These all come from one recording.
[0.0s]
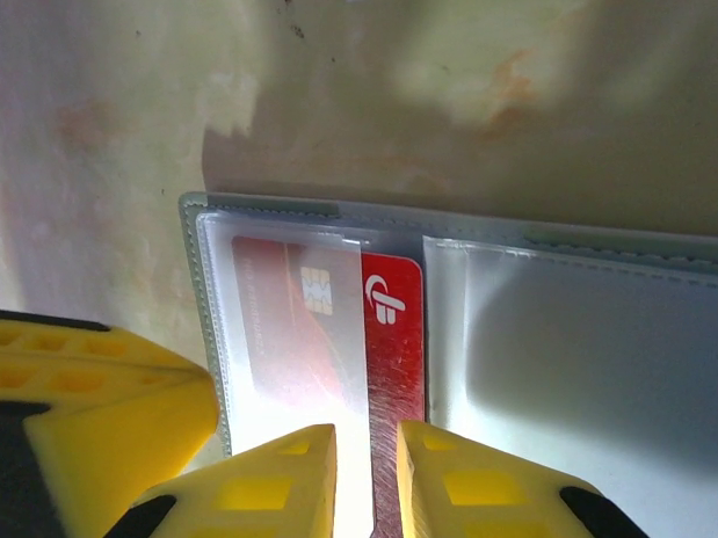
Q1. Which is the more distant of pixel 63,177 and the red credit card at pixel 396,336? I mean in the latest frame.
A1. pixel 63,177

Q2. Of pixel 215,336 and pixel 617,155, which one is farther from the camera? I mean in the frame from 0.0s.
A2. pixel 215,336

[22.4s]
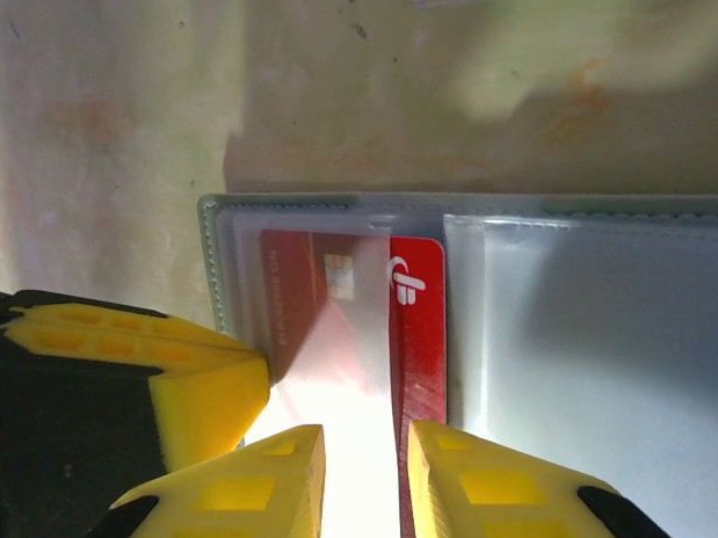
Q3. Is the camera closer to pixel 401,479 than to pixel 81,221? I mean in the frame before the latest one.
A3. yes

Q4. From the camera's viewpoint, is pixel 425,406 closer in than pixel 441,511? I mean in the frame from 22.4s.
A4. no

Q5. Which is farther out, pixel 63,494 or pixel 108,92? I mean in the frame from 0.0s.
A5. pixel 108,92

